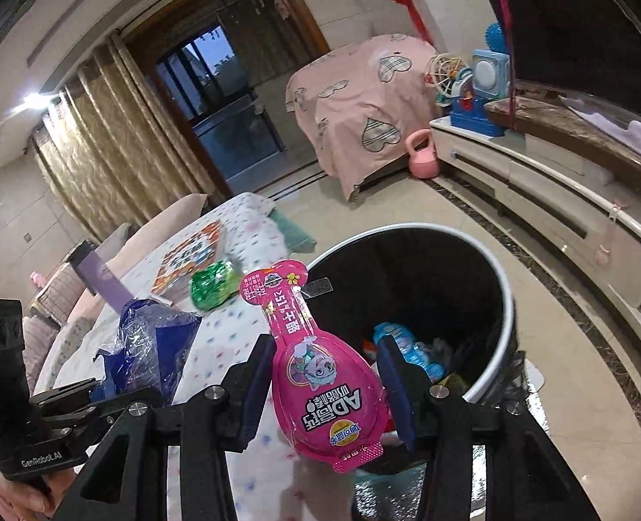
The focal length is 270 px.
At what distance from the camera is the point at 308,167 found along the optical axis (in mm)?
2412

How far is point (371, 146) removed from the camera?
1296 mm

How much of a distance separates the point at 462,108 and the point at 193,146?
2.11 meters

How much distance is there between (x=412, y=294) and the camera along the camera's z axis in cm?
29.4

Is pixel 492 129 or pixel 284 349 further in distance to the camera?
pixel 492 129

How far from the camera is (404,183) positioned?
4.635 ft

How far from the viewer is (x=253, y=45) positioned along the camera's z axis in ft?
8.44

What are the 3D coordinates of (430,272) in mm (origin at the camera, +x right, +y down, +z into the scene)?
(112, 12, 260)

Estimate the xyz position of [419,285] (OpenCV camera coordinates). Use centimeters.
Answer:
(10.9, 2.7, 28.1)

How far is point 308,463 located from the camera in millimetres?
155

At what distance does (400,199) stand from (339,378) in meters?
1.31

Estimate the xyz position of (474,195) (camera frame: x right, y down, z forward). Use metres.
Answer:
(0.710, -0.309, 1.078)

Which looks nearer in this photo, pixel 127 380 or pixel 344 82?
pixel 127 380

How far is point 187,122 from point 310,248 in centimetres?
204.9

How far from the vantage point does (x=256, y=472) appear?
156 millimetres

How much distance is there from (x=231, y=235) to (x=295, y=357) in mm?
452

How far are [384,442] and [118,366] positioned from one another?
16.4 cm

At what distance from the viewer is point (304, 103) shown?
167.6cm

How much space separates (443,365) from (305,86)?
194.4cm

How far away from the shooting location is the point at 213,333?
0.31m

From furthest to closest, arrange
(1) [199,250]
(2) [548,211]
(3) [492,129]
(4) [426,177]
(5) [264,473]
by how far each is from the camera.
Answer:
(4) [426,177], (3) [492,129], (2) [548,211], (1) [199,250], (5) [264,473]

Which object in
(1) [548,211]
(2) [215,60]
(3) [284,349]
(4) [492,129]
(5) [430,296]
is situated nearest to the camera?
(3) [284,349]
